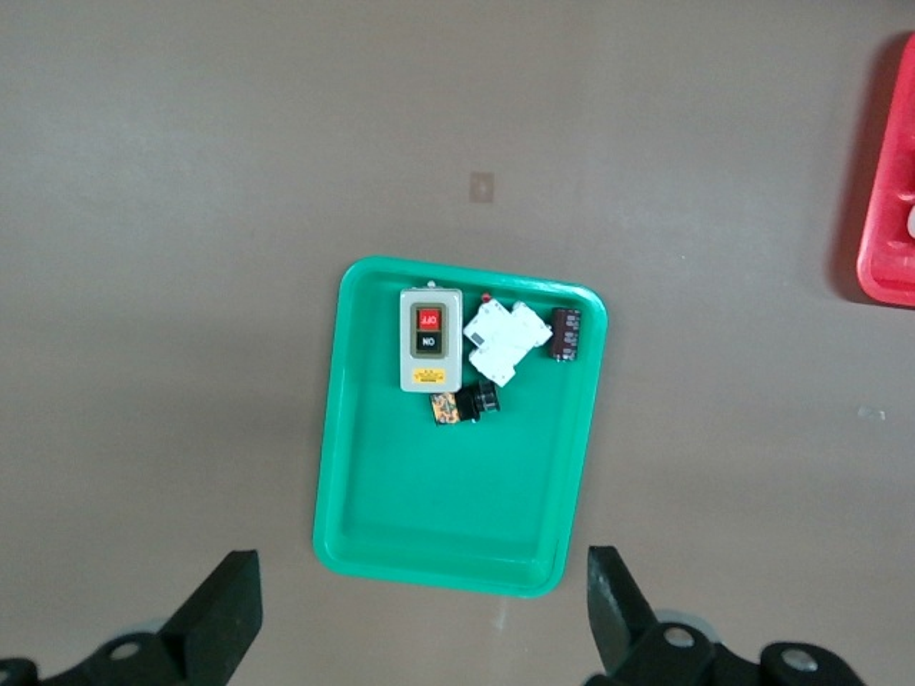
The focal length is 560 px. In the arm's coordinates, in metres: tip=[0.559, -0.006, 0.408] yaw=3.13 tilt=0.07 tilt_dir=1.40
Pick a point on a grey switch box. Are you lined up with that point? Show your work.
Grey switch box: pixel (431, 342)
Going straight down, the gripper lands at: (455, 356)
Error right in the picture ≈ -0.022 m
Error up in the picture ≈ 0.015 m
Picture right, in the arm's axes = (cos(yaw), sin(yaw)) = (cos(3.13), sin(3.13)) = (-1.000, 0.012)
Picture up, in the arm's axes = (-sin(yaw), cos(yaw)) = (-0.012, -1.000)
Move = error right × picture right + error up × picture up = -0.022 × (-1.000, 0.012) + 0.015 × (-0.012, -1.000) = (0.022, -0.015) m
New position = tip + move = (0.559, -0.006) + (0.022, -0.015) = (0.581, -0.021) m
Distance to move = √(0.022² + (-0.015)²) = 0.027 m
Lined up (within 0.02 m)? 0.027 ≥ 0.02, so no
